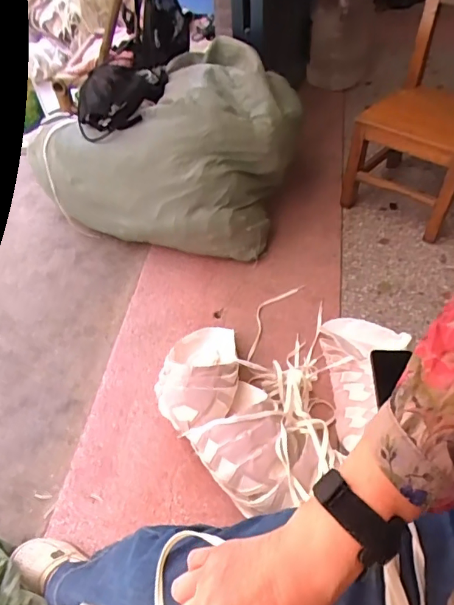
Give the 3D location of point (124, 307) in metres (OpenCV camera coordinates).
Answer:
(-0.265, 0.012, 1.209)

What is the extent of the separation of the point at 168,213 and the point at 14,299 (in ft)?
1.54

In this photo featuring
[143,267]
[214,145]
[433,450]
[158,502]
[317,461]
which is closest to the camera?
[433,450]

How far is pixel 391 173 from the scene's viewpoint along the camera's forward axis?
1491mm

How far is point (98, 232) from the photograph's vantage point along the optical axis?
1334 mm

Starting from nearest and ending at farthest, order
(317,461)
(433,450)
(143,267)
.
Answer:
(433,450), (317,461), (143,267)

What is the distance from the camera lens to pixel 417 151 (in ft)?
3.67

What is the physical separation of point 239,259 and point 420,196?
0.48 m

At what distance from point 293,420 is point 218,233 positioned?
19.38 inches

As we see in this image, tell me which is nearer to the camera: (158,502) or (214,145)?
(158,502)

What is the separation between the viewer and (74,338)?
113.7cm

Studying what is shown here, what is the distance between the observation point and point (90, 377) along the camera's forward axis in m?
1.07

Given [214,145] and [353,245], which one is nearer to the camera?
[214,145]

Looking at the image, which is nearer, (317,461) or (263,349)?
(317,461)

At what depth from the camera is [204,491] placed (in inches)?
34.41

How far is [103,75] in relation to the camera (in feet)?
3.70

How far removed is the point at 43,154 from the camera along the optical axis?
1.19 meters

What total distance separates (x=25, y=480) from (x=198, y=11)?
2245mm

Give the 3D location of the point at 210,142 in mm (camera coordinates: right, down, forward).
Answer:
(-38, -359, 1050)

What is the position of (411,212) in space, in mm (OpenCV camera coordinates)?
(516, -251, 1309)

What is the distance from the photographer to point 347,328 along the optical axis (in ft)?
3.36

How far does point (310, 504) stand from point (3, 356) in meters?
1.00

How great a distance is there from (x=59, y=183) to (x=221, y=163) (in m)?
0.43
